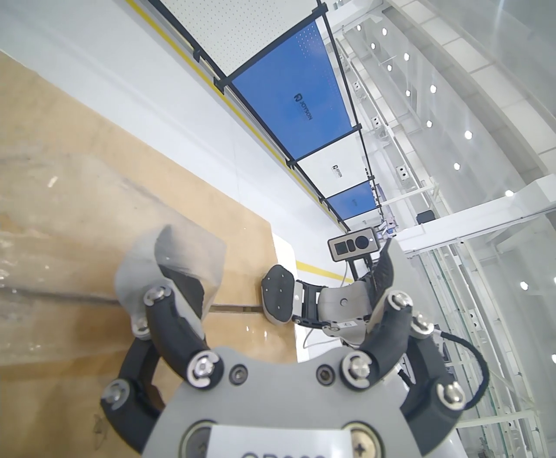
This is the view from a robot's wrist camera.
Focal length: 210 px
Q1. How far is point (448, 38) from where the picture was taken? In m, please. Roughly is fine. Just the number.
A1. 3.9

Q2. How far is point (484, 225) from where the picture was taken? In m, please. Roughly is fine. Just the number.
A2. 3.7

Q3. How far is point (380, 163) from where the picture was taken? In m, please. Roughly is fine. Just the number.
A3. 5.6

Q4. How far is point (288, 167) from where the picture was taken? In m, please. Roughly is fine. Just the number.
A4. 3.1

Q5. How far is point (297, 287) from where the picture was taken? In m, please. Roughly is fine. Just the number.
A5. 0.2

Q6. How far is point (245, 43) from where the picture was taken? In m, please. Roughly is fine. Just the number.
A6. 1.7

Q7. Is point (155, 168) more than 0.1 m from where the picture was taken? Write 1 for yes and 0 for no.
A7. 1

